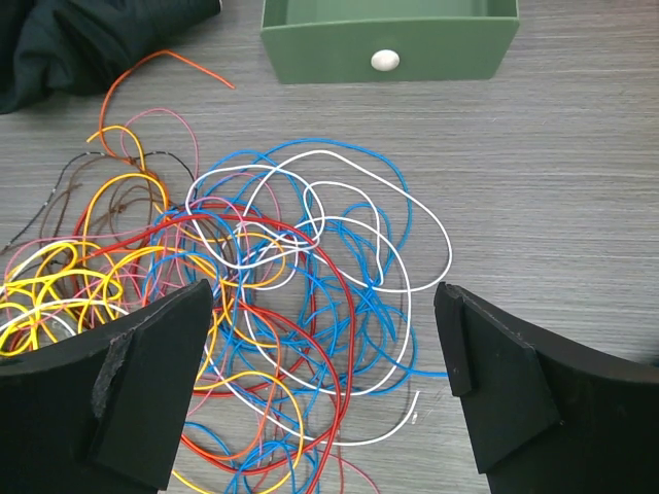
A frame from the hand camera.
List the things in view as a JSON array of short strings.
["tangled colored wires", "green box with a white knob", "black fabric", "black gripper fingers", "gray wood-grain surface"]
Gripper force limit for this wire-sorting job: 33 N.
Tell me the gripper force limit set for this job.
33 N
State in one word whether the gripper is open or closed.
Open
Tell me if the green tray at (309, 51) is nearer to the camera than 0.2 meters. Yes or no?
No.
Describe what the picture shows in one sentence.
A tangle of red, blue, white, yellow and other colored wires lies on a gray wood-grain surface between two black gripper fingers, with a green box with a white knob and some black fabric at the top.
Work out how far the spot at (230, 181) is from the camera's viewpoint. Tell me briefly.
Estimated at 0.337 meters.
